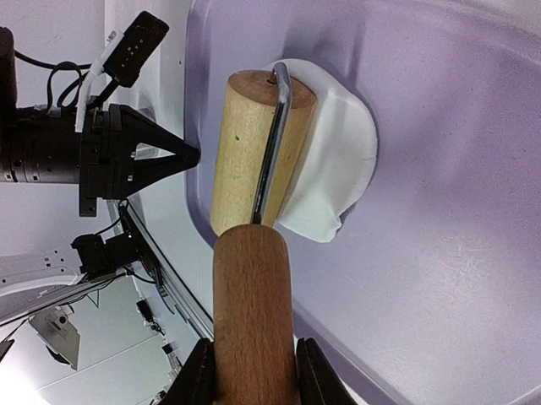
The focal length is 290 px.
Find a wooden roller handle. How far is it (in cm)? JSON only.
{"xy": [256, 371], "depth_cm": 7.0}
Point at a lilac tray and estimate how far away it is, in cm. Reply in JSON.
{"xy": [419, 301], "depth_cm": 12.3}
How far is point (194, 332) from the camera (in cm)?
46.0
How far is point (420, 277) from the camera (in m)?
0.119
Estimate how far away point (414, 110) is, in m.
0.097
